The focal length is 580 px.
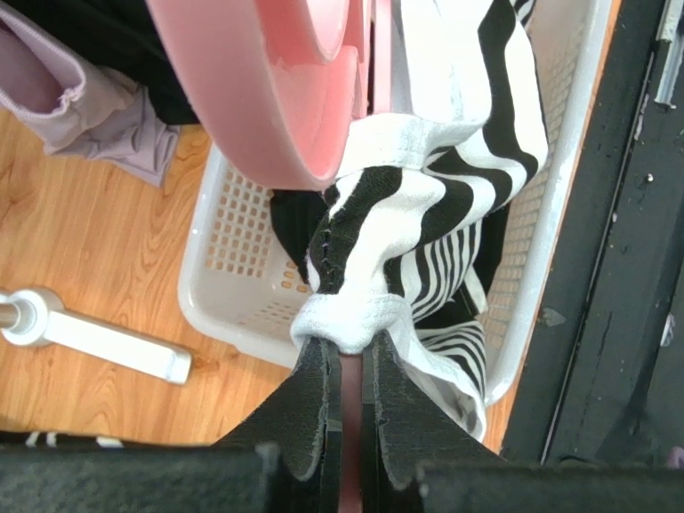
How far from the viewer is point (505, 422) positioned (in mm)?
492

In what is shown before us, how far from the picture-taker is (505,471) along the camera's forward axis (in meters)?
0.03

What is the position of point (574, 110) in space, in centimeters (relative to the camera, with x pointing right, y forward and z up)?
(16.2, 39.9, 10.2)

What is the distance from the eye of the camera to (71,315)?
582mm

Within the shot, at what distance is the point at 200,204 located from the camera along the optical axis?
455 millimetres

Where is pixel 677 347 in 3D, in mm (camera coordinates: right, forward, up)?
(273, 458, -74)

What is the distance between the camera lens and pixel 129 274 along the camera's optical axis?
58.7 centimetres

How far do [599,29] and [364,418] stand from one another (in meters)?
0.40

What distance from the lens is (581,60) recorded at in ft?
1.32

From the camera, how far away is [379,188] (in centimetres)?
13.7

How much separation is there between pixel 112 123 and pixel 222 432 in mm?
313

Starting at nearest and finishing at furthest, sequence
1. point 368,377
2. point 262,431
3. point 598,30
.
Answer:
point 262,431 → point 368,377 → point 598,30

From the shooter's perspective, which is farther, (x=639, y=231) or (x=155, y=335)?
(x=155, y=335)

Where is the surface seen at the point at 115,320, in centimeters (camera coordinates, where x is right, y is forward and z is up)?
(-22.9, 58.7, -6.5)

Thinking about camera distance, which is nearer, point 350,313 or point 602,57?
point 350,313

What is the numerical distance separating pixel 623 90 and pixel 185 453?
1.821 ft

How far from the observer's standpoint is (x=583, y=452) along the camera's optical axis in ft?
1.54

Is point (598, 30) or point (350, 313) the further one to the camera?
point (598, 30)

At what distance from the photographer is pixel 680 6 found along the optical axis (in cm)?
48.8

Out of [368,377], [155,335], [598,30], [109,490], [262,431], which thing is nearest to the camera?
[109,490]

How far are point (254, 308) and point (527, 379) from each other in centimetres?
24.4

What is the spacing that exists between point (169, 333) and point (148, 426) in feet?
0.30

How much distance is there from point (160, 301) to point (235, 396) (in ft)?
0.40
